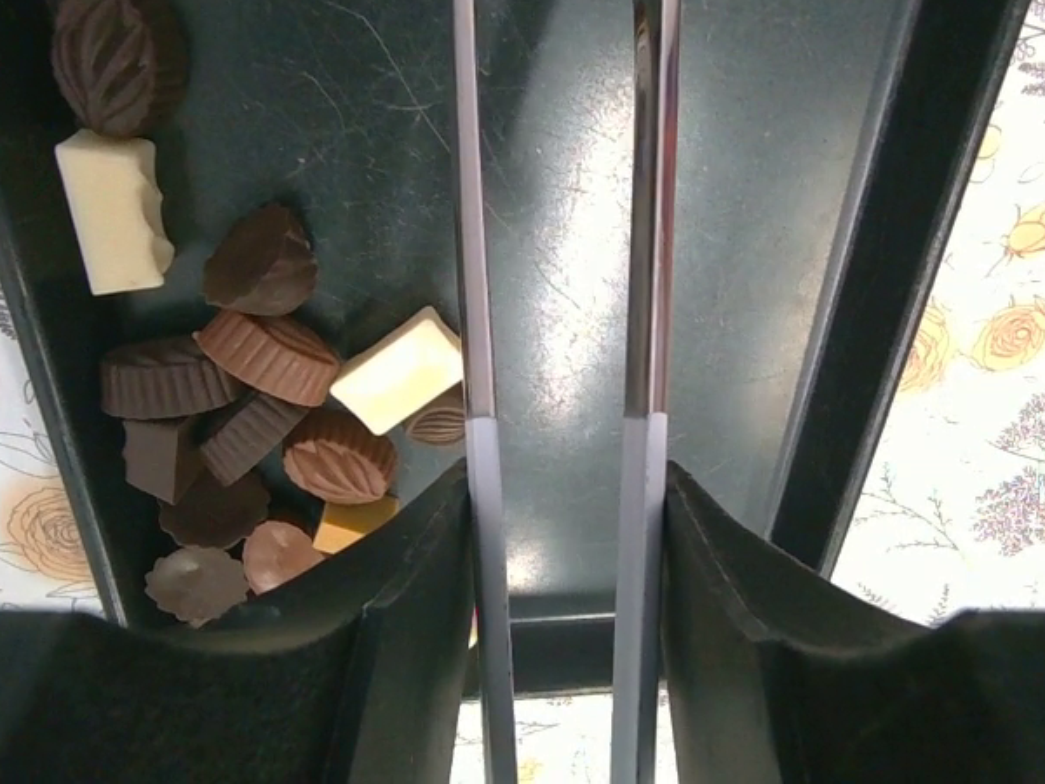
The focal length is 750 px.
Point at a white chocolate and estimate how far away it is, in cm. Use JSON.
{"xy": [107, 166], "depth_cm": 16.9}
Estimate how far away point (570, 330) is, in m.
0.230
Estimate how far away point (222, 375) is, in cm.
20.1
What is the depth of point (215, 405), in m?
0.201
